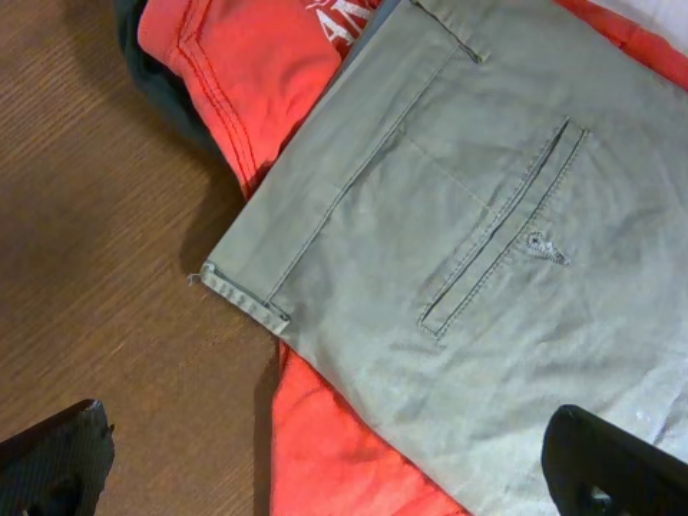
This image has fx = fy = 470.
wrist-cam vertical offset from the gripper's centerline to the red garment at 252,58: Up by 0.066m
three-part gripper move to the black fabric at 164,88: Left by 0.076m, up by 0.053m, forward by 0.153m
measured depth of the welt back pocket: 0.237m
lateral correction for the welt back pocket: Right by 0.078m
